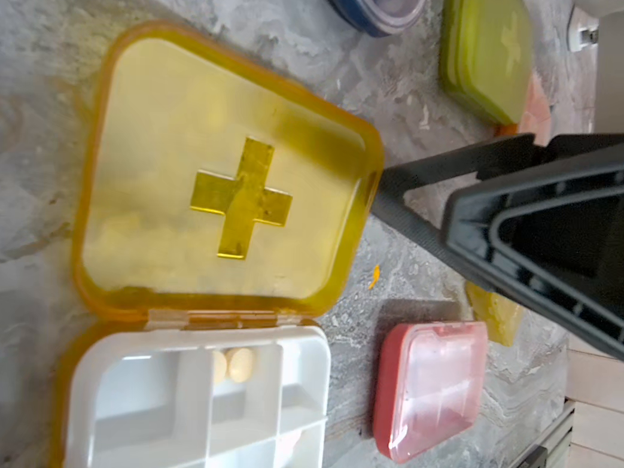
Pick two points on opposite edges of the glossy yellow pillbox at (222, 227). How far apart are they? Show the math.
Physical size ≈ 8.3 cm
Endpoints: (207, 318), (252, 63)
Size in pixels = √((252 − 207)² + (318 − 63)²) = 259 px
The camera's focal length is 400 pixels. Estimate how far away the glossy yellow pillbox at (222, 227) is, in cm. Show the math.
Depth = focal length × physical size ÷ size in pixels = 400 × 8.3 ÷ 259 = 12.8 cm
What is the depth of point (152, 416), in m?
0.120
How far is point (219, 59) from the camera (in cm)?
12.9
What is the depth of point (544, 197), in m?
0.110
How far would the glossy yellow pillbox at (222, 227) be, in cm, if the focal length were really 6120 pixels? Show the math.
Depth = focal length × physical size ÷ size in pixels = 6120 × 8.3 ÷ 259 = 196.1 cm
